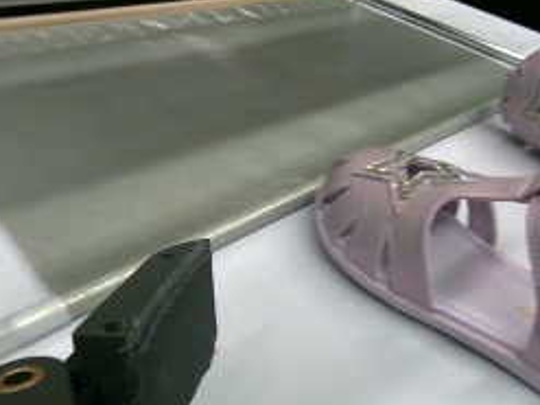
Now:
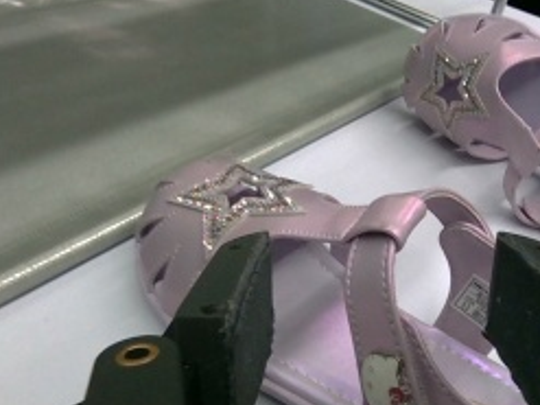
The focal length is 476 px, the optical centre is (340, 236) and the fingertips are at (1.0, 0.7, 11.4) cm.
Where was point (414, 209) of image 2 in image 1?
out of view
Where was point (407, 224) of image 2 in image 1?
out of view
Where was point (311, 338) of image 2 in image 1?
[466, 287]
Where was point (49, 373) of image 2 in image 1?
[257, 301]
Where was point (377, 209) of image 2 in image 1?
out of view
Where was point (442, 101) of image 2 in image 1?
out of view
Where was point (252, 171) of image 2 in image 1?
[415, 156]
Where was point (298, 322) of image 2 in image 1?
[452, 276]
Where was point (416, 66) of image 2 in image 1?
[517, 87]
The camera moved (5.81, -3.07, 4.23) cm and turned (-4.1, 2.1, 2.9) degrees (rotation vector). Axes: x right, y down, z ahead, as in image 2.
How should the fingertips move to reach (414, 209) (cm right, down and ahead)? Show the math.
Same point in image 1: out of view, so can't triangulate
Estimated depth ≈ 12.1 cm
Right of the camera = (x - centre x) · depth / focal length = (414 - 340) · 12.1 / 476 = 1.9 cm
Down from the camera = (y - centre y) · depth / focal length = (209 - 236) · 12.1 / 476 = -0.7 cm
From the fingertips = (right, down, depth) - fingertips = (1.9, -0.7, 12.1) - (1.0, 0.7, 11.4) = (0.9, -1.4, 0.7) cm
Would the fingertips close on that exact spot? maybe
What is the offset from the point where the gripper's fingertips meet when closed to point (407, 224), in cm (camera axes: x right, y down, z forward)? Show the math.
Same point in image 1: out of view, so can't triangulate
Estimated depth ≈ 11.9 cm
Right of the camera = (x - centre x) · depth / focal length = (407 - 340) · 11.9 / 476 = 1.7 cm
Down from the camera = (y - centre y) · depth / focal length = (224 - 236) · 11.9 / 476 = -0.3 cm
From the fingertips = (right, down, depth) - fingertips = (1.7, -0.3, 11.9) - (1.0, 0.7, 11.4) = (0.7, -1.0, 0.5) cm
Would the fingertips close on that exact spot? maybe
